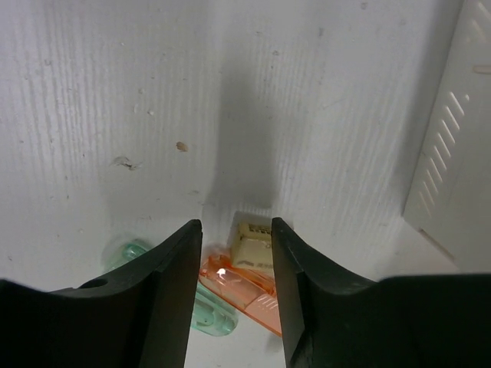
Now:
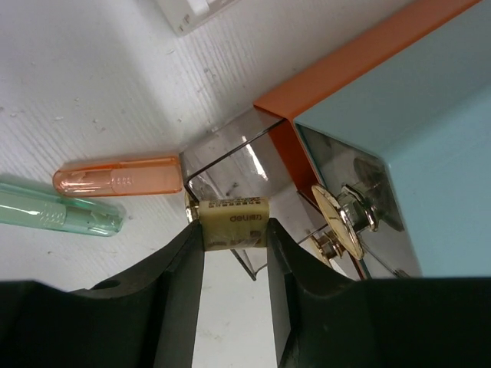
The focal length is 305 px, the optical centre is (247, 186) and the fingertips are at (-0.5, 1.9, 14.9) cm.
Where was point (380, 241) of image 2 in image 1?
out of view
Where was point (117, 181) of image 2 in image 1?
[259, 303]
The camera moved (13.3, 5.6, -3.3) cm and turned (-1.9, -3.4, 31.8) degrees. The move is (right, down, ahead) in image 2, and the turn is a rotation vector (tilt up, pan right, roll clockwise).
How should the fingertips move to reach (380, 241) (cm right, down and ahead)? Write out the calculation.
In image 1: out of view, so can't triangulate
Depth by eye ≈ 13.6 cm
Right of the camera = (x - centre x) * depth / focal length = (380 - 247) * 13.6 / 305 = 5.9 cm
Down from the camera = (y - centre y) * depth / focal length = (241 - 186) * 13.6 / 305 = 2.5 cm
Offset = (right, down, depth) - fingertips = (5.9, 2.5, 13.6) - (-0.5, 1.9, 14.9) = (6.4, 0.6, -1.3) cm
Would the fingertips close on that exact spot? no
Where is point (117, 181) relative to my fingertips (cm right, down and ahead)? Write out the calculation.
In image 1: (259, 303)
Lens distortion: small
Corrected for the turn = (259, 303) rotated by (1.9, 3.4, -31.8) degrees = (333, 265)
Parallax in x = 333 - 117 = 216 px
Pixels from centre = 333 - 247 = 86 px
Depth = (focal length * move right - pixels from centre * move ahead) / parallax = (305 * 13.3 - 86 * (-3.3)) / 216 = (4056.5 - (-283.8)) / 216 = 4340.3 / 216 = 20.1 cm
Right of the camera = (x - centre x) * depth / focal length = (117 - 247) * 20.1 / 305 = -8.6 cm
Down from the camera = (y - centre y) * depth / focal length = (181 - 186) * 20.1 / 305 = -0.3 cm
Offset = (right, down, depth) - fingertips = (-8.6, -0.3, 20.1) - (-0.5, 1.9, 14.9) = (-8.1, -2.2, 5.2) cm
Would the fingertips close on that exact spot? no
